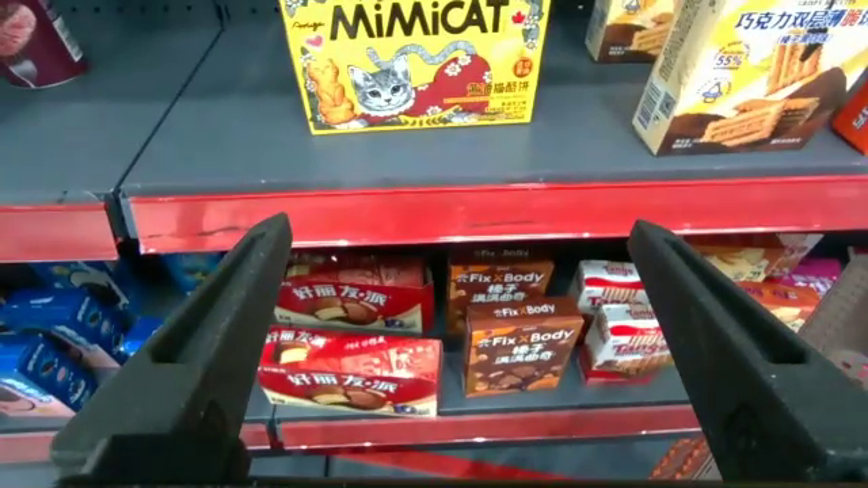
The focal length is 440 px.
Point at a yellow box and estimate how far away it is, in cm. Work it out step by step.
Location: (412, 61)
Endpoints: (293, 67), (540, 67)
Apparent size = 540 - 293 = 247 px
Actual size ≈ 18.6 cm
Depth = focal length · actual size / apparent size = 440 · 18.6 / 247 = 33.1 cm
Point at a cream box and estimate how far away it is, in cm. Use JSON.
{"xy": [739, 75], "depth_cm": 30.2}
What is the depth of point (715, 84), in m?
0.306
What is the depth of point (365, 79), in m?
0.328
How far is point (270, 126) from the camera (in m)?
0.363
